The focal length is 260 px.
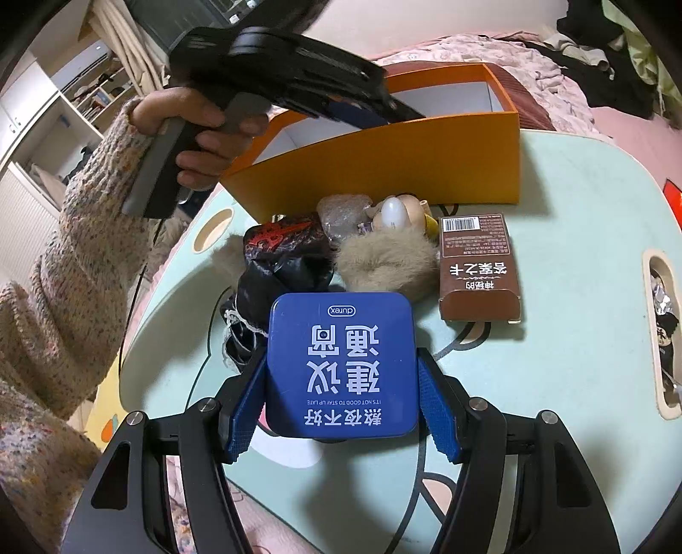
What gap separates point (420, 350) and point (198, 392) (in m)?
0.176

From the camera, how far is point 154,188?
0.131 meters

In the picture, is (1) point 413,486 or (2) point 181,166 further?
(2) point 181,166

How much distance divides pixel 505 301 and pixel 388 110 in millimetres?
120

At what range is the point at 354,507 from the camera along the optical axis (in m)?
0.092

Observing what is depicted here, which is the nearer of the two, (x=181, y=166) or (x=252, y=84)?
(x=252, y=84)

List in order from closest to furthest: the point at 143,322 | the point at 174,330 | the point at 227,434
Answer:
the point at 227,434
the point at 174,330
the point at 143,322

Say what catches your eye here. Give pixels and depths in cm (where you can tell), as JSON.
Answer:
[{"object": "tan fur puff", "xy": [388, 266], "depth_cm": 12.8}, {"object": "pale green bench", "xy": [576, 298]}, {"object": "brown carton", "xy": [480, 269], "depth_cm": 11.0}, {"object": "crinkled clear wrapper", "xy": [341, 213]}, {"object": "black-and-red glossy bag", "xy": [281, 252]}, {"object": "orange box", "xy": [384, 166], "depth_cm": 15.4}]

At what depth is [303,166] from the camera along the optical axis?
17.3cm

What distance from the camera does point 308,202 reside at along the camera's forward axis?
206 mm

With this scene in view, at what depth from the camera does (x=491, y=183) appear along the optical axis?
0.134 metres

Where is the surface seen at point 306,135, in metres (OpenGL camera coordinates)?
(-0.038, 0.177, -0.271)

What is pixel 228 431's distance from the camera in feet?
0.211

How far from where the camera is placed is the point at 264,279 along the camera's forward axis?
0.443ft

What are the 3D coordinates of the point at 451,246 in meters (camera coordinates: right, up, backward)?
(0.057, 0.020, -0.124)

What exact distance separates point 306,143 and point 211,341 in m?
0.242

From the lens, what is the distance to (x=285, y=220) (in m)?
0.190

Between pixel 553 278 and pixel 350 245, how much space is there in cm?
11.6
